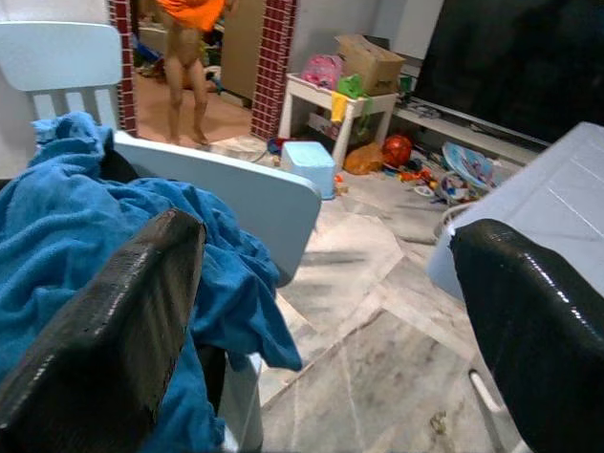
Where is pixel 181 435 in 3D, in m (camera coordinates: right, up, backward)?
(-0.084, -0.145, -0.265)

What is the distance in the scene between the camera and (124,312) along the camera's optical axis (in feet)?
0.20

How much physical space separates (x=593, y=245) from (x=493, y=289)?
32.0 cm

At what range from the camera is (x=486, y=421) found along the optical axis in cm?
94.4

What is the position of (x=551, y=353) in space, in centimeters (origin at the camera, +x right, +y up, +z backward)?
(4.2, -2.1, -6.4)

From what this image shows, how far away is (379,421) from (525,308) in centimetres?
95.6

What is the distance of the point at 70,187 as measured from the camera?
0.29m

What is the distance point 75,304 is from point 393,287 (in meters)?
1.28

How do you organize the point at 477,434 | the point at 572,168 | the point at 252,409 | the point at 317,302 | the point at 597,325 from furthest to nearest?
the point at 317,302 > the point at 477,434 > the point at 252,409 > the point at 572,168 > the point at 597,325

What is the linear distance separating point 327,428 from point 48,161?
80.4 cm

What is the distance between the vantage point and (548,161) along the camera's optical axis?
0.51 meters

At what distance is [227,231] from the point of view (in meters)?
0.39

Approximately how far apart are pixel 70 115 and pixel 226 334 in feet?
0.99

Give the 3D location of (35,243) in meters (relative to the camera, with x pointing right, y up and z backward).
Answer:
(-0.187, -0.012, -0.267)

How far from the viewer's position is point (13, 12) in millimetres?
1009

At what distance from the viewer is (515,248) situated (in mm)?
78

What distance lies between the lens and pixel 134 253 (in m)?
0.07

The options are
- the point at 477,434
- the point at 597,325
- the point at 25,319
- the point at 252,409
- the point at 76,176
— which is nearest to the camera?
the point at 597,325

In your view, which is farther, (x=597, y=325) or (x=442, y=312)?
(x=442, y=312)

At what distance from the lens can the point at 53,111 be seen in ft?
3.77

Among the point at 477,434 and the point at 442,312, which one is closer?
the point at 477,434

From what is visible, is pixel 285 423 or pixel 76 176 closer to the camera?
pixel 76 176

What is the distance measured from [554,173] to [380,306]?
2.616 feet
